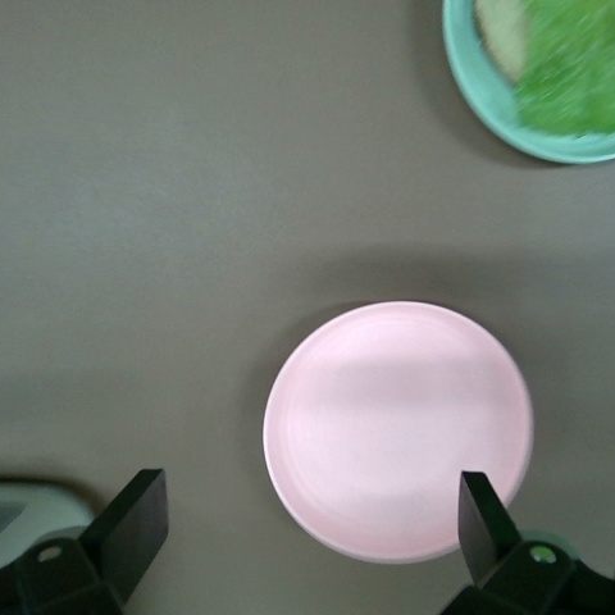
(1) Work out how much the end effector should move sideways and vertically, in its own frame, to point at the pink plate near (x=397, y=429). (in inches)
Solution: right by 2.1; down by 2.0
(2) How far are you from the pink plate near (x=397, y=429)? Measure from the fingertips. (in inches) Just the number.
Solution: 9.3
